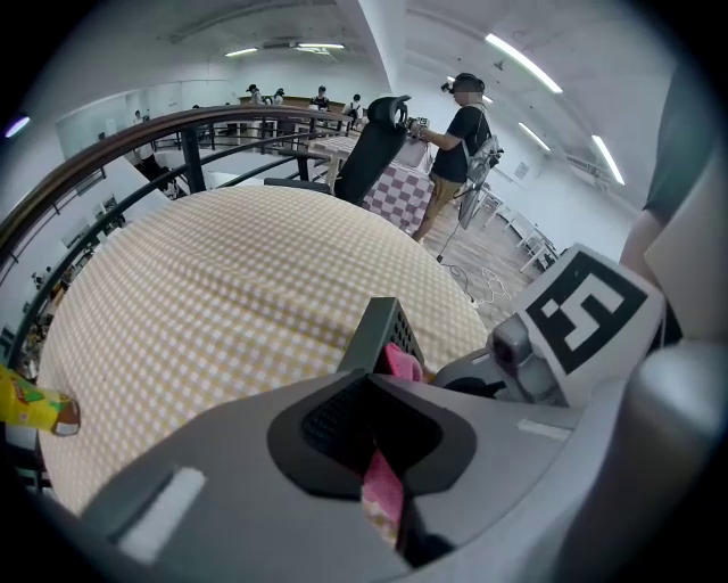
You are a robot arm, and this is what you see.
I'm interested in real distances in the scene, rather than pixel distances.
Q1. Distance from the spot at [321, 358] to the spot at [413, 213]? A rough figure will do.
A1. 154 cm

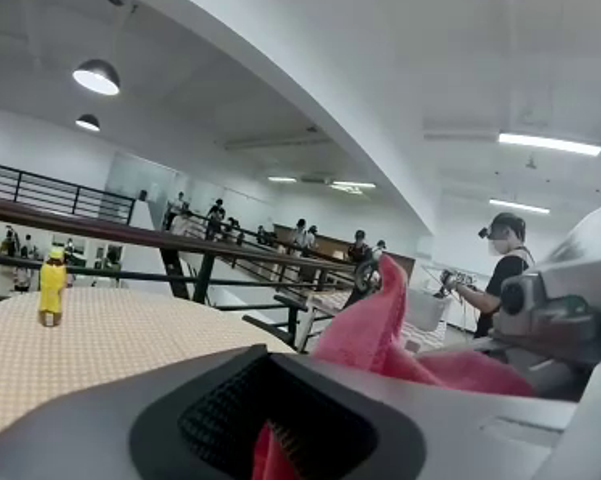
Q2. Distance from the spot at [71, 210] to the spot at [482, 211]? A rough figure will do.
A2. 1278 cm

